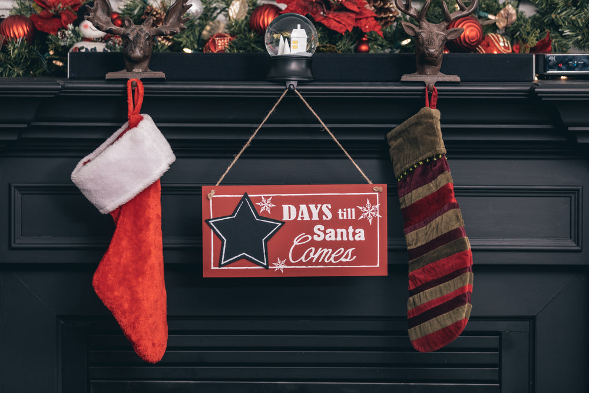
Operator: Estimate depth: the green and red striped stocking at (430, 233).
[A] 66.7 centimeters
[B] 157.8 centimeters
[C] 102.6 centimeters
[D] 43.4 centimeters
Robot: [C] 102.6 centimeters
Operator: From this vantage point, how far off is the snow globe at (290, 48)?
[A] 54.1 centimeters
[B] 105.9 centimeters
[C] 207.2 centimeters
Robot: [B] 105.9 centimeters
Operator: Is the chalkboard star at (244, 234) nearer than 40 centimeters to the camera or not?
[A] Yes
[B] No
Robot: [B] No
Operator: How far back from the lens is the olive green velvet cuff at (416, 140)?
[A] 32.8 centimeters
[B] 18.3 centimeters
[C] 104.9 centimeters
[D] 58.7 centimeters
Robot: [C] 104.9 centimeters
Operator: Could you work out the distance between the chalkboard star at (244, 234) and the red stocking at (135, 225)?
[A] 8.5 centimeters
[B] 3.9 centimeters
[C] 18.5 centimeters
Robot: [C] 18.5 centimeters
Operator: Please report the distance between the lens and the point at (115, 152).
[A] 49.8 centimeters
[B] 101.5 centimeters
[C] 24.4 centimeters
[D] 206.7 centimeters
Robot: [B] 101.5 centimeters
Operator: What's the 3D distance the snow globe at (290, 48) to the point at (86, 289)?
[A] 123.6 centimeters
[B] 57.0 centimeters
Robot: [B] 57.0 centimeters
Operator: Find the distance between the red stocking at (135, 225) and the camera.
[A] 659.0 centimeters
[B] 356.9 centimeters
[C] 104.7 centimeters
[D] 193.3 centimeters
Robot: [C] 104.7 centimeters
